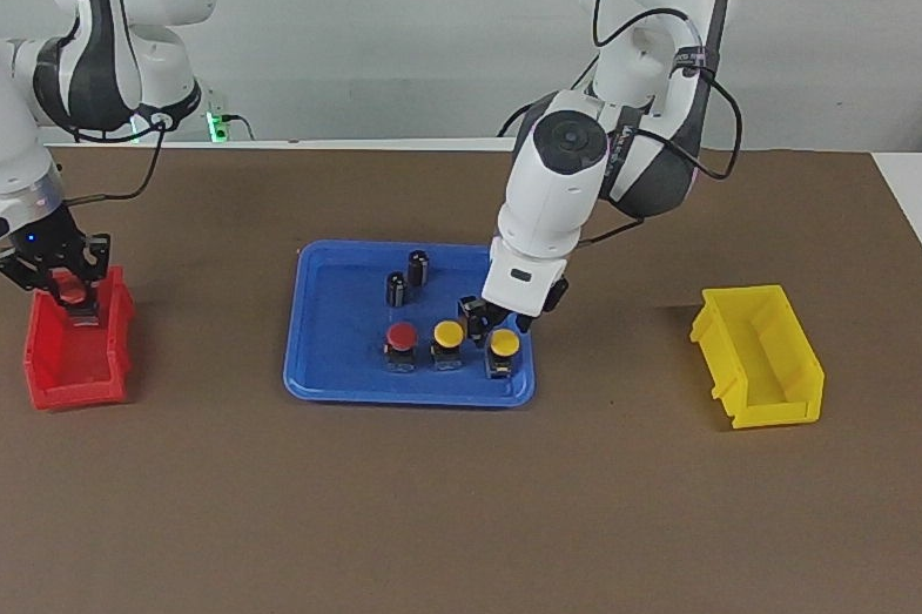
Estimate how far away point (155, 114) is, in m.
1.269
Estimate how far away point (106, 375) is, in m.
0.930
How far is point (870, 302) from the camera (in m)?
1.076
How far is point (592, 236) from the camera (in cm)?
113.7
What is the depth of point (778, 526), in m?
0.876
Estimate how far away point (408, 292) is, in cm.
105.4
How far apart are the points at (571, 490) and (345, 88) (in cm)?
133.9
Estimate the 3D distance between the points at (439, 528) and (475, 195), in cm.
54.8
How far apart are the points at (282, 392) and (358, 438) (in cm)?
12.2
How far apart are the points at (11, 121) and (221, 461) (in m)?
0.462
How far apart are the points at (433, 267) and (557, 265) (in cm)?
35.0
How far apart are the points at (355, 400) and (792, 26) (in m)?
1.582
